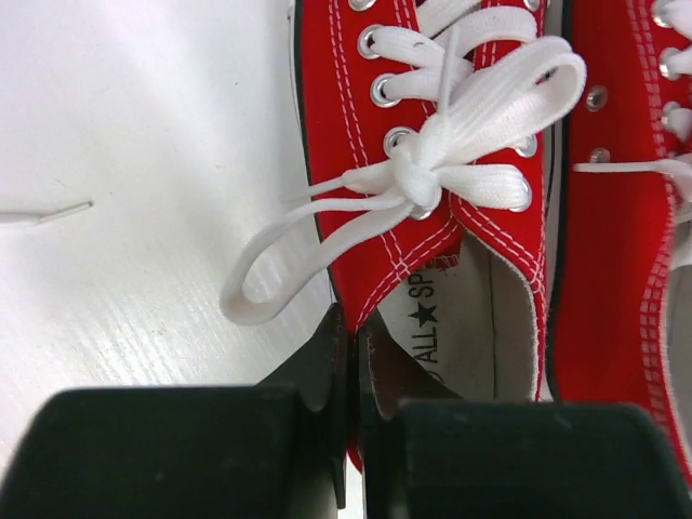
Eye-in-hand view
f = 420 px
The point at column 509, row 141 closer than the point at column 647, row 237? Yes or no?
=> yes
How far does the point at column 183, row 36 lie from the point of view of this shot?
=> 15.8 cm
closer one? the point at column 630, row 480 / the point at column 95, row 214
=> the point at column 630, row 480
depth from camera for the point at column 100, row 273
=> 16.2 cm
